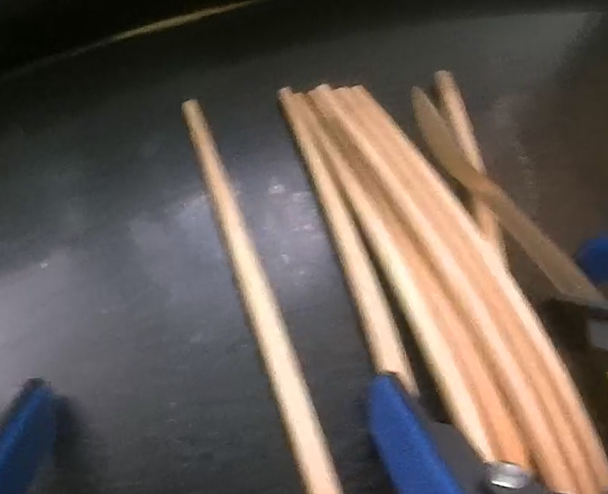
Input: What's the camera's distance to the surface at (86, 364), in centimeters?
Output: 11.6 cm
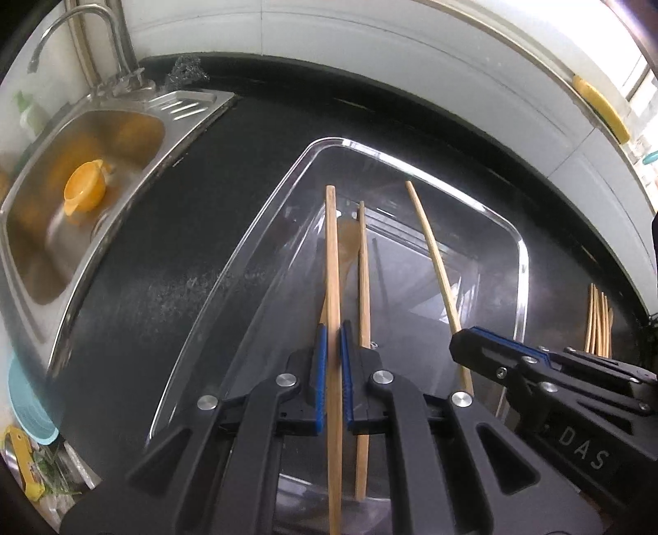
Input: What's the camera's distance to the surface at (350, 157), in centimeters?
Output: 19.3 cm
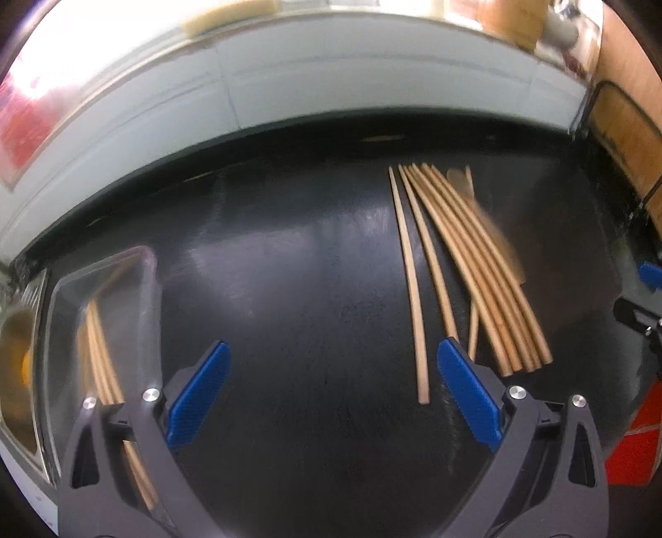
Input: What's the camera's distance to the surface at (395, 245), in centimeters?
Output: 22.9 cm
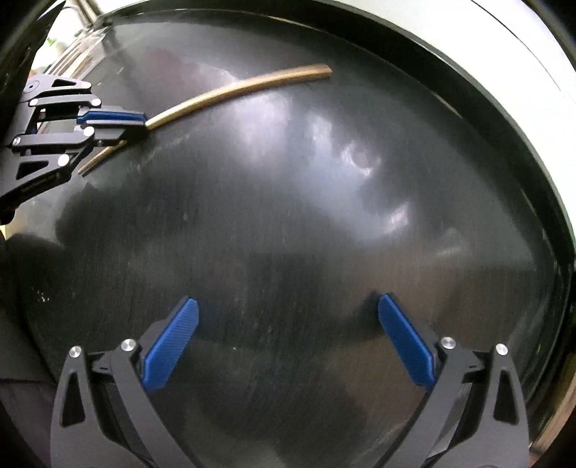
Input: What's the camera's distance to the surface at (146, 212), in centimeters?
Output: 13.3 cm
